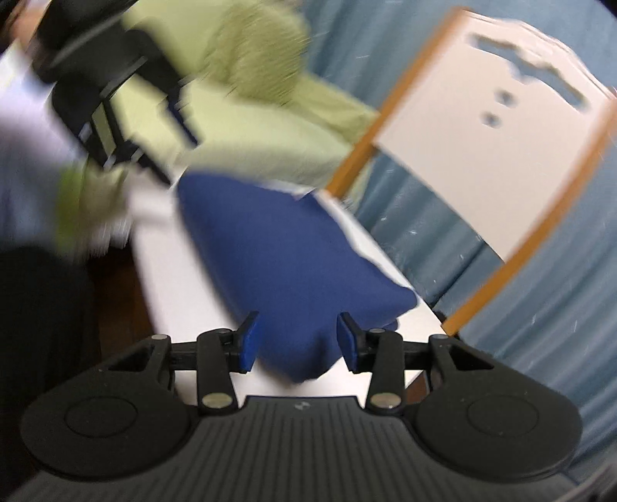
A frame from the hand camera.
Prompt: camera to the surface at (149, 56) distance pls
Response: 7.7 in

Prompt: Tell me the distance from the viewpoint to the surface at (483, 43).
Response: 13.0 in

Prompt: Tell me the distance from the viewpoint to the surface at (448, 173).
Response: 16.4 in

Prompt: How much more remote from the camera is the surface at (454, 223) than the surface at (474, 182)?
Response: 26.7 in

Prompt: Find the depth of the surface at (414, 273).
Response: 47.7 in

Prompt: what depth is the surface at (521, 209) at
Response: 12.7 in

